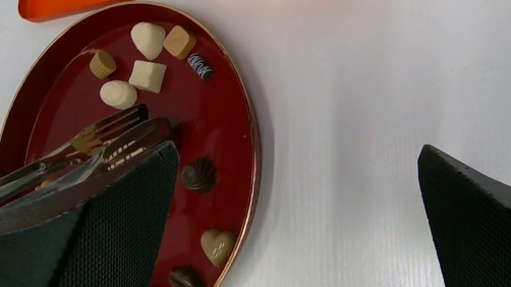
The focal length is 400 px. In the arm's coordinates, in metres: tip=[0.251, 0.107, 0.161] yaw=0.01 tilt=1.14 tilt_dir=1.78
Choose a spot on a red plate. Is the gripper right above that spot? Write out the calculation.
Red plate: pixel (56, 102)
Going straight down, the gripper lands at: (382, 175)
Gap right in the picture ≈ -0.339 m
Gap up in the picture ≈ 0.080 m
Picture right, in the arm's axes = (cos(yaw), sin(yaw)) = (cos(0.01), sin(0.01)) = (1.000, 0.010)
Picture up, in the arm's axes = (-sin(yaw), cos(yaw)) = (-0.010, 1.000)
Move = gap right × picture right + gap up × picture up = -0.339 × (1.000, 0.010) + 0.080 × (-0.010, 1.000) = (-0.340, 0.077) m
New position = tip + move = (0.251, 0.107) + (-0.340, 0.077) = (-0.089, 0.184) m
Distance to move = √((-0.340)² + 0.077²) = 0.349 m
Lined up (within 0.02 m)? 0.349 ≥ 0.02, so no
